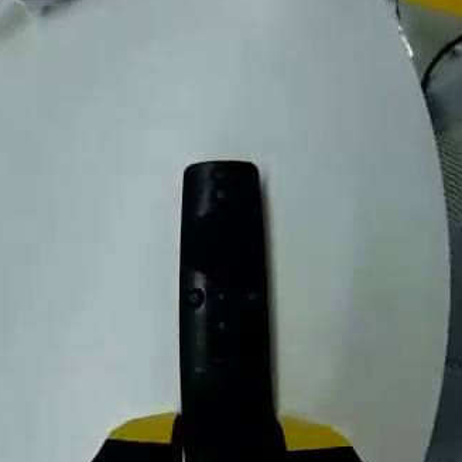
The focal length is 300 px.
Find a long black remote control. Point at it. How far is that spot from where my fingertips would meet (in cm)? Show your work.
Where the fingertips would meet: at (227, 383), depth ≈ 12.4 cm
Long black remote control: at (228, 418), depth ≈ 10.6 cm
Forward = object depth − fingertip depth = 10.6 − 12.4 = -1.8 cm
Right of the fingertips ≈ 0.1 cm
Down from the fingertips ≈ 0.8 cm
Distance = √(forward² + right² + down²) = √((-1.8)² + 0.1² + 0.8²) = 2.0 cm
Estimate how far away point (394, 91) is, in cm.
16.9
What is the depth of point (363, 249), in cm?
14.0
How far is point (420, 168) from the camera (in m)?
0.151
